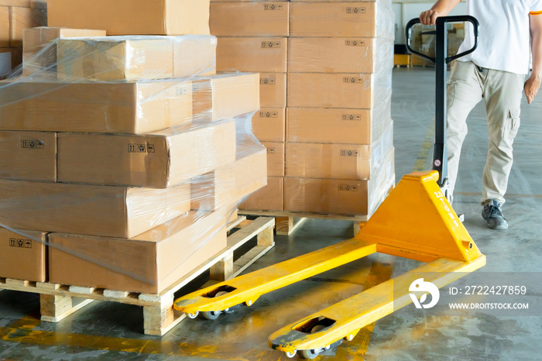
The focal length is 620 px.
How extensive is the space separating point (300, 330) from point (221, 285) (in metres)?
0.54

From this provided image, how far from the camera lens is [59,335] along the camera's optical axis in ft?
8.63

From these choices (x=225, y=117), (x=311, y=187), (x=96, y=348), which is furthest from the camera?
(x=311, y=187)

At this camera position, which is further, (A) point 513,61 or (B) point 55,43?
(A) point 513,61

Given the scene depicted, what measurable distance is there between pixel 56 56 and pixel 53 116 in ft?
0.84

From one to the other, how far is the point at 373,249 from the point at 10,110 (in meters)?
1.96

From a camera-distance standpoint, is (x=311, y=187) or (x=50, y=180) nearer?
(x=50, y=180)

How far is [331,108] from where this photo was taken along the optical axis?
388 centimetres

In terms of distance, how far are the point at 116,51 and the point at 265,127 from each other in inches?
64.9

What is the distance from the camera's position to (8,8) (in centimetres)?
289

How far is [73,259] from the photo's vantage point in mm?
2668

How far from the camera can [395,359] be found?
2439mm

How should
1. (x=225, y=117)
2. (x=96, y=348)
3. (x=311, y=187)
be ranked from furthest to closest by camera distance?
(x=311, y=187)
(x=225, y=117)
(x=96, y=348)

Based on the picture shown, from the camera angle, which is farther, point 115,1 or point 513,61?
point 513,61

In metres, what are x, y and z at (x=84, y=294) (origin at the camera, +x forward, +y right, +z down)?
(2.66, -0.81, 0.49)

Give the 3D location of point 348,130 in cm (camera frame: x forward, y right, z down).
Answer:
(388, 49, -31)

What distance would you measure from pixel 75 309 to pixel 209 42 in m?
1.45

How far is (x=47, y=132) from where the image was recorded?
2.61 meters

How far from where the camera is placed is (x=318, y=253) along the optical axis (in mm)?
3225

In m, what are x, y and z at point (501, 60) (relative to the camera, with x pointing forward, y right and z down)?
(4.01, 1.50, -0.78)

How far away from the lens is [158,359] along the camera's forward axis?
7.95ft

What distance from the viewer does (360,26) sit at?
3.77 meters

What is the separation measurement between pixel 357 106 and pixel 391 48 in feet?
3.69
